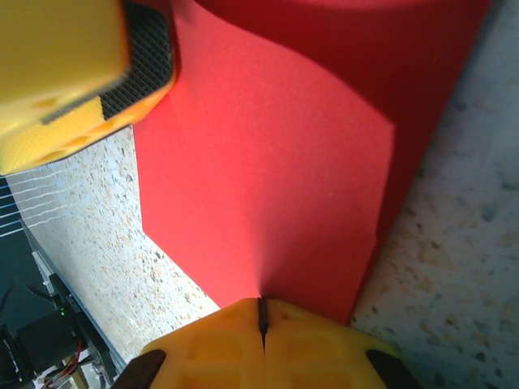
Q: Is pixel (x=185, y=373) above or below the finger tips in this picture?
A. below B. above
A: A
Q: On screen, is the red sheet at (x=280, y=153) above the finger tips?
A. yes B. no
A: A
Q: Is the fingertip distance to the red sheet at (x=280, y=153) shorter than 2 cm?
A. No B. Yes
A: A
